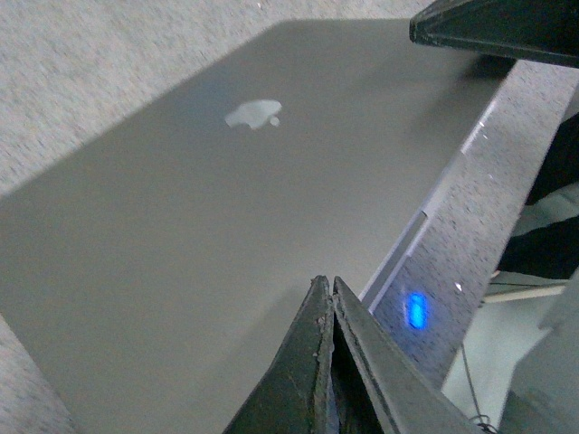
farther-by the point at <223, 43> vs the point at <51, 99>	0.063 m
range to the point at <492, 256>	0.273 m
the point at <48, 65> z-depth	0.286 m
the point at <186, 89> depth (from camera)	0.281 m
